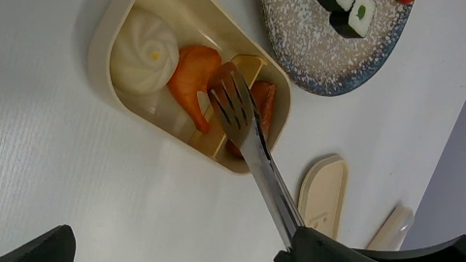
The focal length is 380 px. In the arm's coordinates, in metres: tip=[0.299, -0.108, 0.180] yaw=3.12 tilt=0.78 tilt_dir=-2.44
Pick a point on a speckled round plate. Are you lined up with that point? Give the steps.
Speckled round plate: at (330, 65)
Going straight down, the gripper lands at: (49, 140)
Error right in the image ≈ 0.312 m
Error up in the image ≈ 0.045 m
Image right, in the arm's axes = (cos(yaw), sin(yaw)) = (cos(3.12), sin(3.12)) = (-1.000, 0.022)
Image up, in the arm's axes = (-sin(yaw), cos(yaw)) = (-0.022, -1.000)
Move = error right × image right + error up × image up = 0.312 × (-1.000, 0.022) + 0.045 × (-0.022, -1.000) = (-0.313, -0.038) m
Target = tip + move = (0.299, -0.108) + (-0.313, -0.038) = (-0.014, -0.146) m
Length of the move = √((-0.313)² + (-0.038)²) = 0.315 m
Lined up (within 0.02 m)? 0.315 ≥ 0.02, so no
